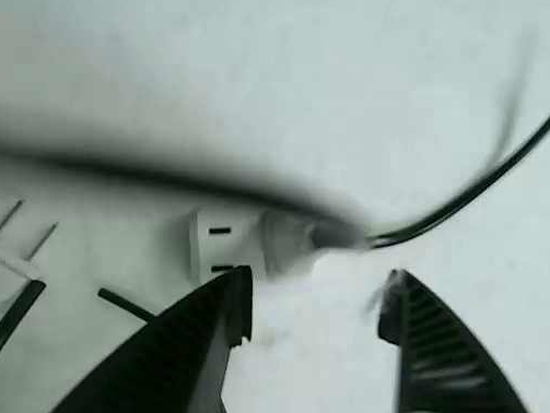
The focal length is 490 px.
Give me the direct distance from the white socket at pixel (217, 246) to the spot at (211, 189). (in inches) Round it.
Just about 1in.
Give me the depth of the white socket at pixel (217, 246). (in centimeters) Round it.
The camera is 16cm from the white socket at pixel (217, 246).
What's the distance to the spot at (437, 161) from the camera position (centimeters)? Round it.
Somewhere near 19cm.
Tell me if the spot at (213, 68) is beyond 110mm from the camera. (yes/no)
Yes
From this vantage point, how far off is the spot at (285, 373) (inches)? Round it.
About 7in from the camera.
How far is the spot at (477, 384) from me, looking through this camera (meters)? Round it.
I'd say 0.09m.
